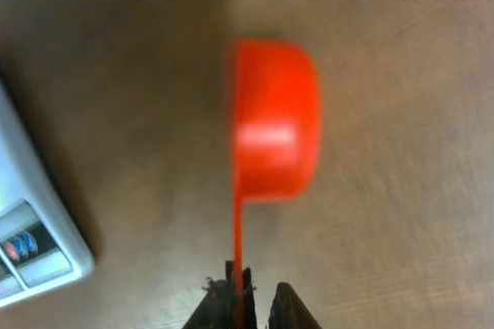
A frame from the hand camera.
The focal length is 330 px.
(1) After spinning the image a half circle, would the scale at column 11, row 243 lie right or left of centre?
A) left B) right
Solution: B) right
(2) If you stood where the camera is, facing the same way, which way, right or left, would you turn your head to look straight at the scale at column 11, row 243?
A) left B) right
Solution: A) left
